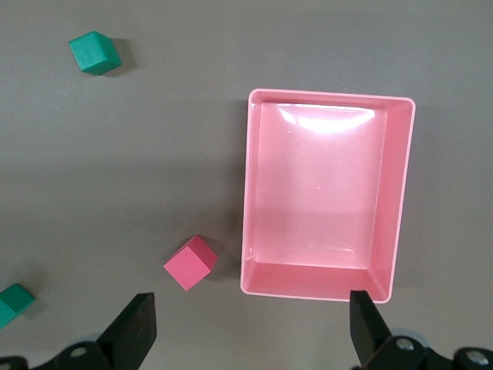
Input: Across the image, toward the green cube at column 94, row 49, which way does the pink rectangular plastic bin at column 327, row 153 need to go? Left or right?
Output: Left
Input: Is the width of the green cube at column 94, row 49 under 40 millimeters?
Output: No
Input: Measured from the green cube at column 94, row 49, is the pink rectangular plastic bin at column 327, row 153 up or down in the camera frame?
Output: Down
